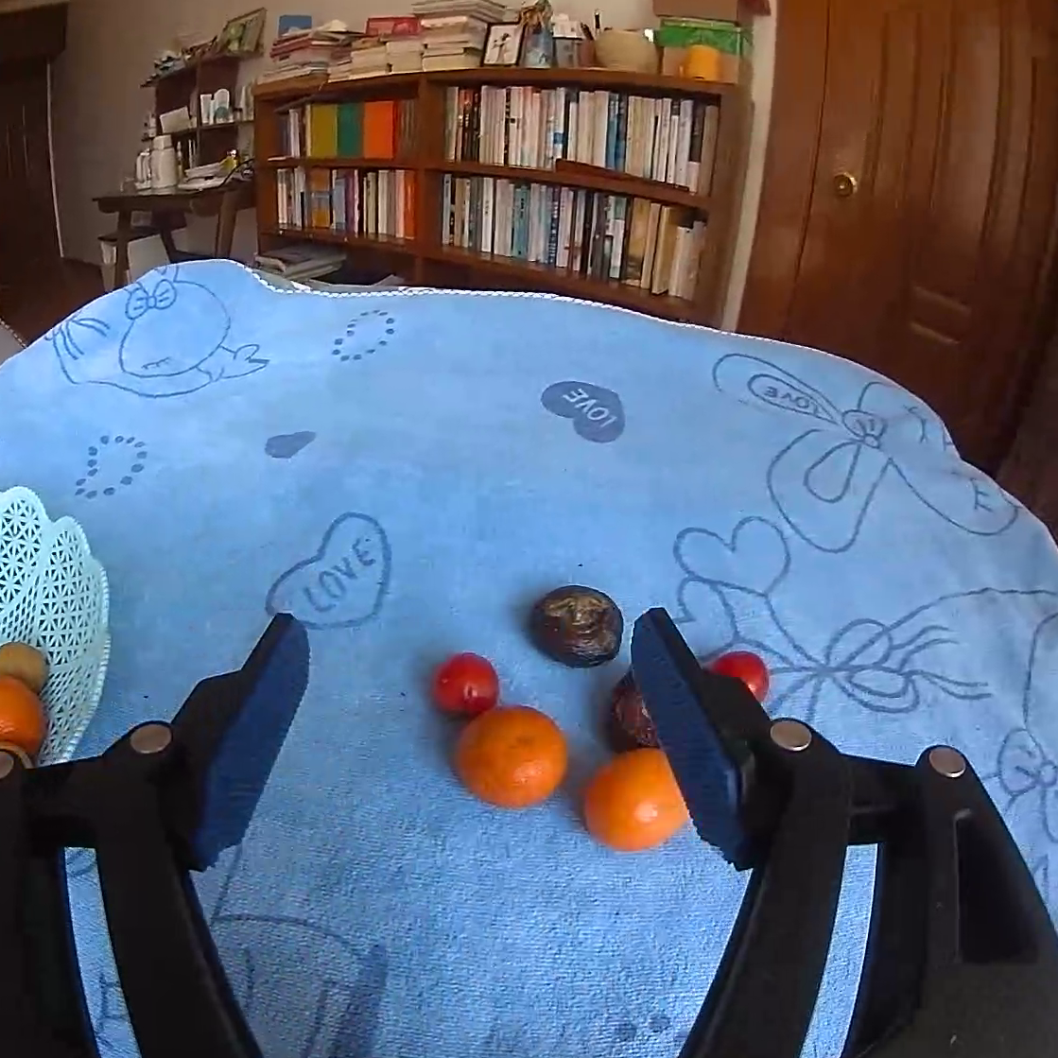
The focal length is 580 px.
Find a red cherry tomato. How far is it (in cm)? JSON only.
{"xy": [467, 683], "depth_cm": 21.5}
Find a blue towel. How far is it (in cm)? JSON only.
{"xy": [389, 470], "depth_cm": 35.2}
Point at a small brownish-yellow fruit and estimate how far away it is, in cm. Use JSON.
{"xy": [21, 662], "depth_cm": 19.1}
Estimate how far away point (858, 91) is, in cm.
89.5
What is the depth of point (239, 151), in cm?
217.4
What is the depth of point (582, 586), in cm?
26.2
